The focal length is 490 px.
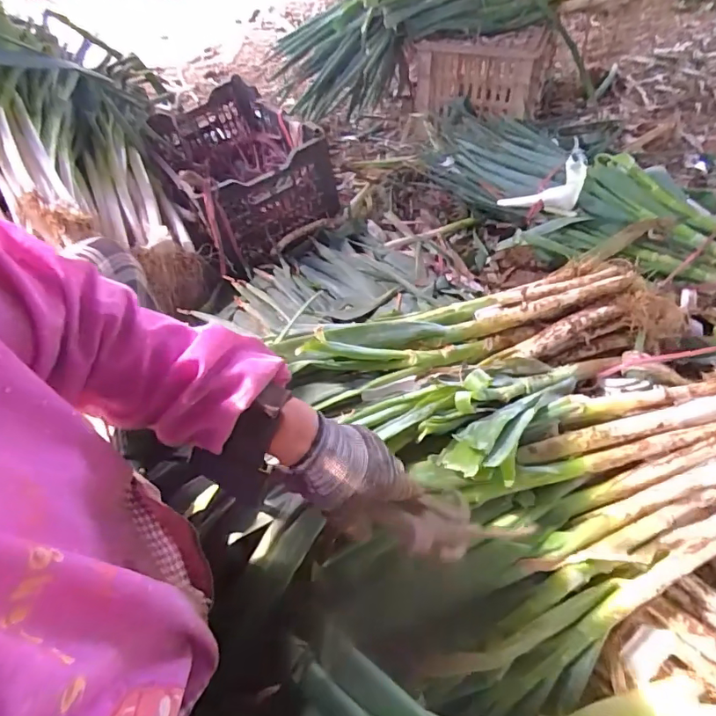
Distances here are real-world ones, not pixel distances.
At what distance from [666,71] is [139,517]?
2063mm

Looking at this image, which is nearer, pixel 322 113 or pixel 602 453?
pixel 602 453

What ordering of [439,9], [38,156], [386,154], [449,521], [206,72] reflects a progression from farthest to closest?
[206,72]
[386,154]
[439,9]
[38,156]
[449,521]

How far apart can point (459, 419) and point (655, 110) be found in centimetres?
147.0

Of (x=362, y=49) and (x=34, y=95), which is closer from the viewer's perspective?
(x=34, y=95)

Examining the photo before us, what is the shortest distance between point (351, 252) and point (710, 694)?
95.5 centimetres

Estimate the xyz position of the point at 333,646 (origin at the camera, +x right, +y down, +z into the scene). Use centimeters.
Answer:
(-2.2, 25.7, 43.7)

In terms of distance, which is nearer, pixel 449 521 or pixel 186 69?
pixel 449 521

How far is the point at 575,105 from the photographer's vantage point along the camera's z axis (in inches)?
62.41

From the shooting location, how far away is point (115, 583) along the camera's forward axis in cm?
26.7

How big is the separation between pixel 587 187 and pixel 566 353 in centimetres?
46.9

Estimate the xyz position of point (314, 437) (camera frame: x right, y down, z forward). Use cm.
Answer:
(-3.6, 6.6, 40.5)

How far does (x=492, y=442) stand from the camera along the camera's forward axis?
0.574 meters

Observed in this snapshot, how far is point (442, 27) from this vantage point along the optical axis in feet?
4.201

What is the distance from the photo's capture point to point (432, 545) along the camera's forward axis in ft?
1.568

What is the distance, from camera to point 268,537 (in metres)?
0.529

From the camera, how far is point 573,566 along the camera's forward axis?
594 millimetres

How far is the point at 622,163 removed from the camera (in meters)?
1.043

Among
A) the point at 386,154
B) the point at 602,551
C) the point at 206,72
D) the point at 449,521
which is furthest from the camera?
the point at 206,72

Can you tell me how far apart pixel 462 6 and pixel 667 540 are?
1.320m

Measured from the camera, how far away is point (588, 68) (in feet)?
5.555

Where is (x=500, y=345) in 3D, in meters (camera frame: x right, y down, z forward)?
(0.230, -0.020, 0.795)

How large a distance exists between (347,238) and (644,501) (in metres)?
0.812
